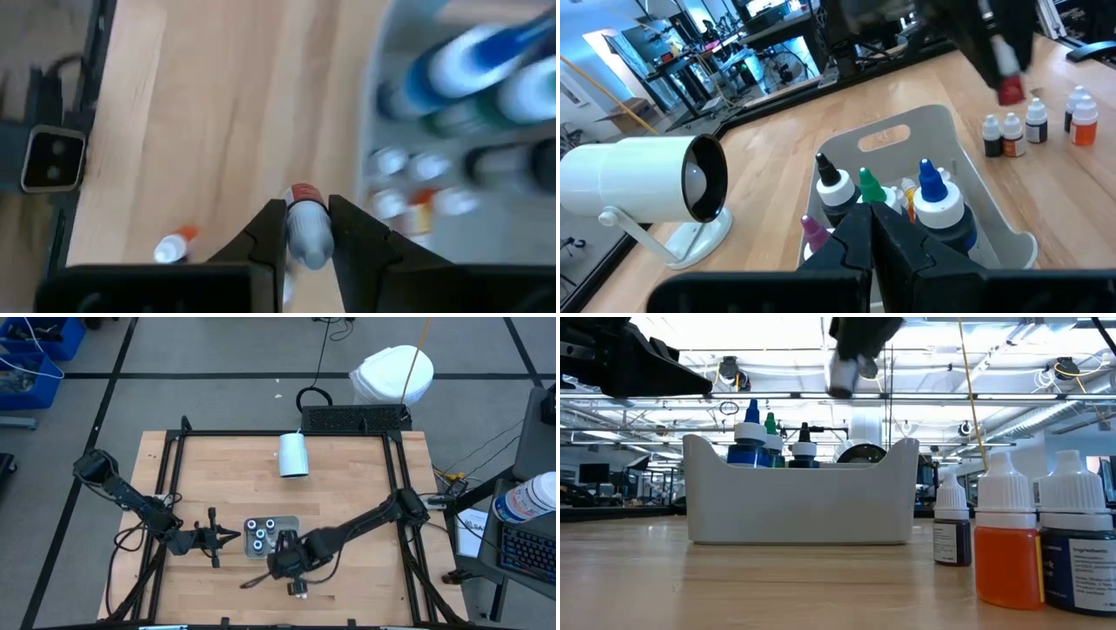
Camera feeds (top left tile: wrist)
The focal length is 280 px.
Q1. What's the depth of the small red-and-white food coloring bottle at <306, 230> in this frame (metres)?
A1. 0.087 m

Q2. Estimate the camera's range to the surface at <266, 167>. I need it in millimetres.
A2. 222 mm

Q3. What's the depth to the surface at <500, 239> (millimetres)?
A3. 216 mm

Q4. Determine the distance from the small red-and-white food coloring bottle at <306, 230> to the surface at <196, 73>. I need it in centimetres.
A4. 18.3 cm

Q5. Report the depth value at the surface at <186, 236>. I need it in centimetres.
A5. 20.8 cm

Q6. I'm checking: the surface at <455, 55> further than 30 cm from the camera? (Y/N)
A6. N

